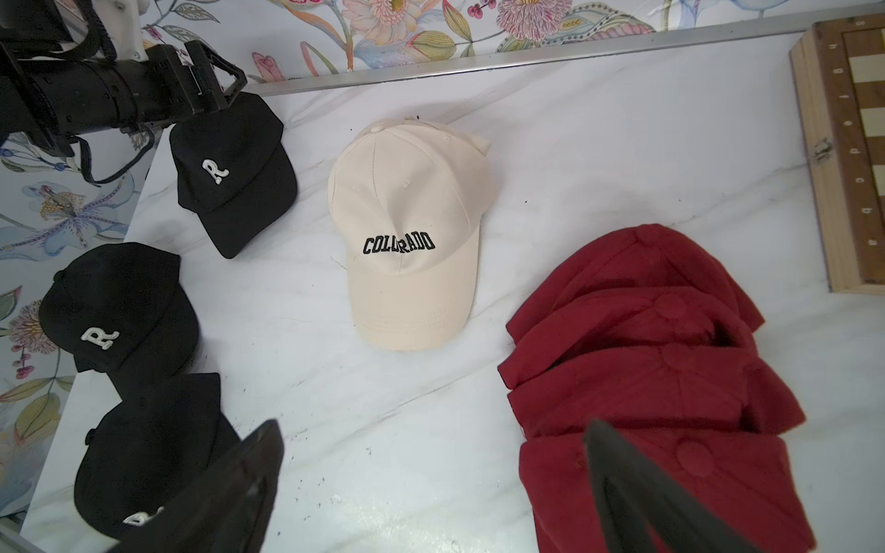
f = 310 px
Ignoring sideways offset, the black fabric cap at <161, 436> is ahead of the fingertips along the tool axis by 16.8 cm.
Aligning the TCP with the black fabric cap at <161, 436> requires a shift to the left.
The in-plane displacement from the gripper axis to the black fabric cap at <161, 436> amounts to 30.9 cm left and 23.2 cm down.
